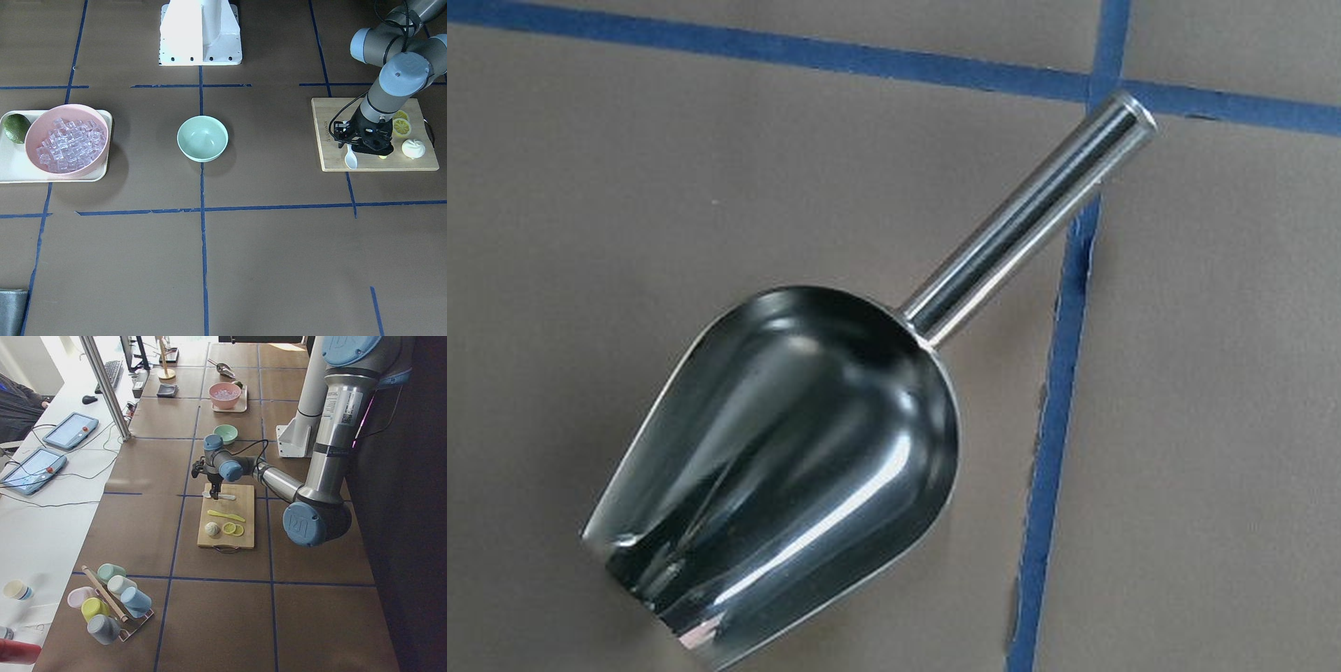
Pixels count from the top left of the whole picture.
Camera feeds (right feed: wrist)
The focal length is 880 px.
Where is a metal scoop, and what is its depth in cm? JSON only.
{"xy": [787, 458], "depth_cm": 29.7}
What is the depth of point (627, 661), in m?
0.334
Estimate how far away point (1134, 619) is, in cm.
32.9
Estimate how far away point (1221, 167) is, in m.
0.315
